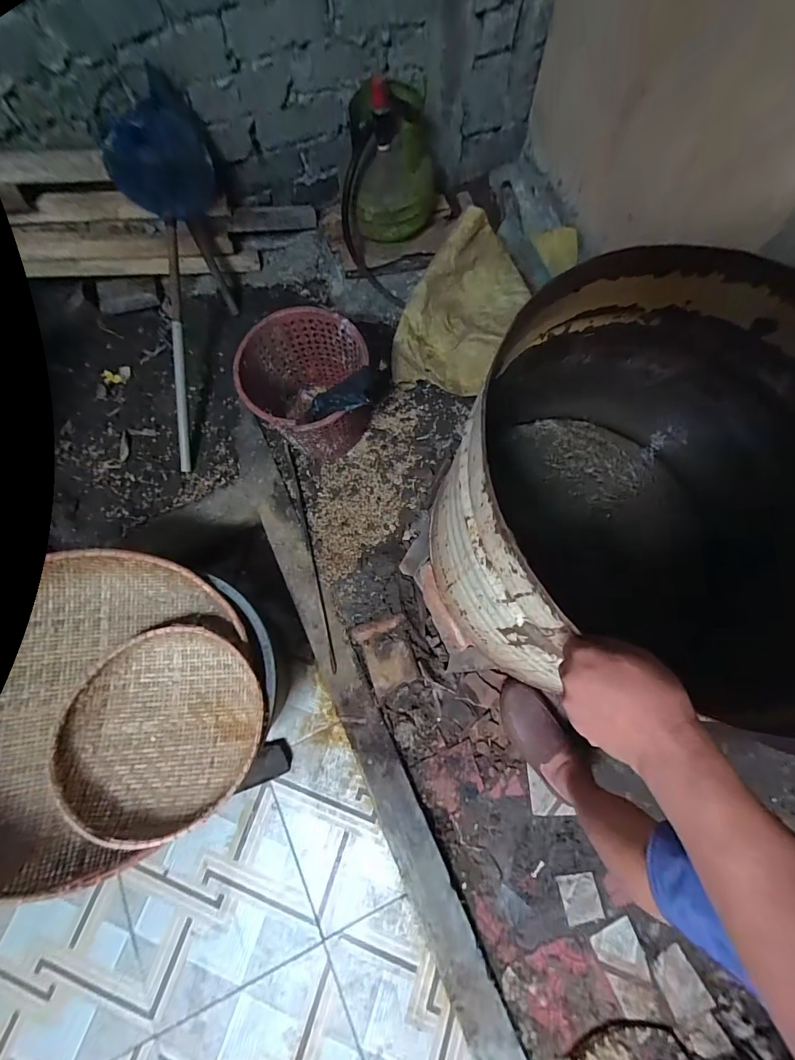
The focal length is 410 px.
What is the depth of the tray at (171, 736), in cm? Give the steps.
Edges: (157, 628), (157, 846)
Actual size ≈ 41.6 cm
Size in the image = 846 − 628 = 218 px
Depth = focal length × actual size ÷ size in the image = 410 × 41.6 ÷ 218 = 78.2 cm
